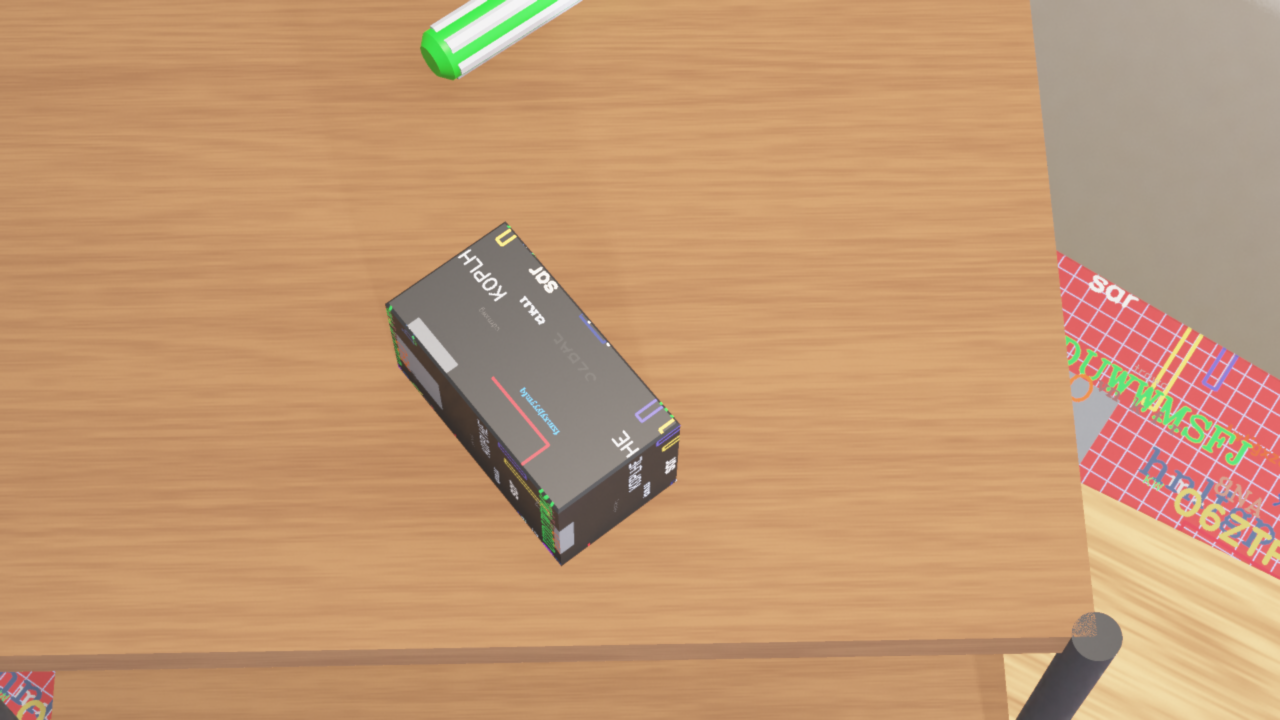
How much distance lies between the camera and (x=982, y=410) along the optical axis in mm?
649

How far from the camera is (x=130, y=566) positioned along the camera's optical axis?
62.7 cm

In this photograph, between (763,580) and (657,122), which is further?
(657,122)

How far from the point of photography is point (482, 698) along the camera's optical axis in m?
0.76

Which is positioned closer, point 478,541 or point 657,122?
point 478,541

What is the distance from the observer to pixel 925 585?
62.8 cm

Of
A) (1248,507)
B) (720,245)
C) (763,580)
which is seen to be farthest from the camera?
(1248,507)

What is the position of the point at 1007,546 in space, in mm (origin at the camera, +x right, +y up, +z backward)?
(101, -51, -633)

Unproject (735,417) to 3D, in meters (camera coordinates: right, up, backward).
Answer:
(0.027, -0.016, -0.647)

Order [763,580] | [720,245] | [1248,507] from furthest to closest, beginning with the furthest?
[1248,507], [720,245], [763,580]

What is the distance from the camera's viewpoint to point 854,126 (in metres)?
0.69

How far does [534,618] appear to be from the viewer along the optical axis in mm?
623

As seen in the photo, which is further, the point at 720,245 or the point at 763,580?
the point at 720,245

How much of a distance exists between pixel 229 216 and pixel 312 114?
0.134ft

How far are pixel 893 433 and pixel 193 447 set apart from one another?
7.70 inches

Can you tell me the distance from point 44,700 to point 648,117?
15.54 inches

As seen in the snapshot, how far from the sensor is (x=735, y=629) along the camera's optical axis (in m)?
0.62

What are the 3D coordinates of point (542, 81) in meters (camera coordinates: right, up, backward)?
(-0.029, 0.084, -0.691)

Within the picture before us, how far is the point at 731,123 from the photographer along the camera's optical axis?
685 millimetres

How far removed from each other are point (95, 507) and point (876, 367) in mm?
221

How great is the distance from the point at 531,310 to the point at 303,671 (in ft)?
0.68

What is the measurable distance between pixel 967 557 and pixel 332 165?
0.22 m

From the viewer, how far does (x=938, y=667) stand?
76.6 centimetres
